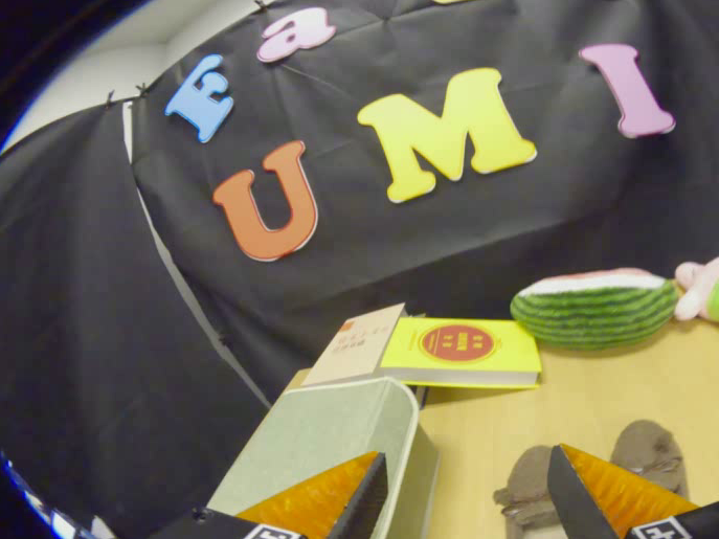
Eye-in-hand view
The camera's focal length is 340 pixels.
[request] Which one's nearer, point (x=388, y=257) or point (x=558, y=251)?
[reply] point (x=558, y=251)
[request] Which is nearer to the camera, would you say: point (x=634, y=94) or point (x=615, y=289)?
[reply] point (x=615, y=289)
[request] Please report how much more distance separates the camera from point (x=395, y=169) than from point (x=249, y=524). Use inches. Digits only.
[reply] 29.6
[request] Tell me how far into the scene point (x=563, y=215) sits, measured from the camera. Use inches. Digits only.
[reply] 26.9
